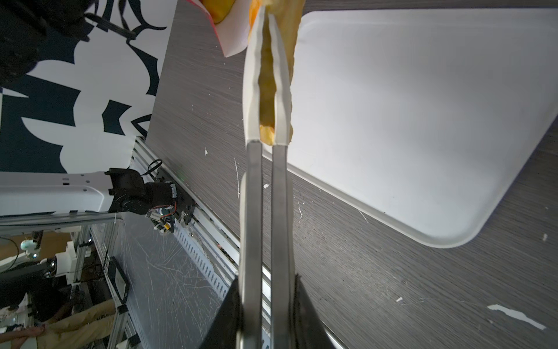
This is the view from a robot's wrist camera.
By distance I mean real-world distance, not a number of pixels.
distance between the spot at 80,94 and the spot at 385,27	742 mm
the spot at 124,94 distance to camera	621 mm
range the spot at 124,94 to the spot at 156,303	604 mm
